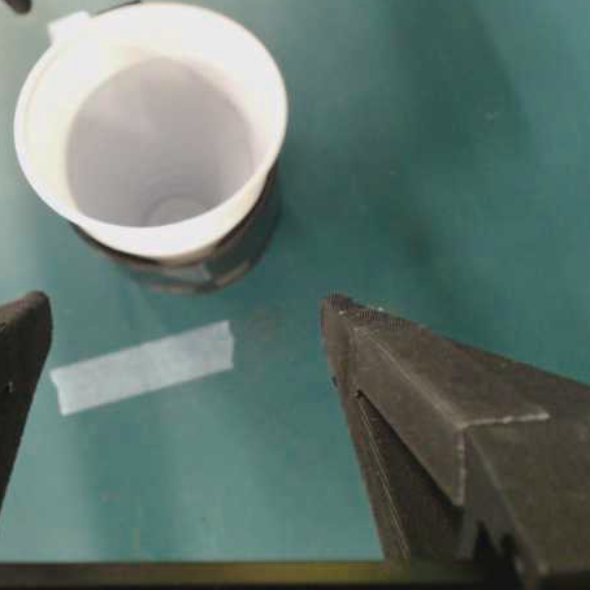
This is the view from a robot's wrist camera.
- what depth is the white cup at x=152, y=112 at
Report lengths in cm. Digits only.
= 28.6
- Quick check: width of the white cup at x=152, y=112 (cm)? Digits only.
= 7.7
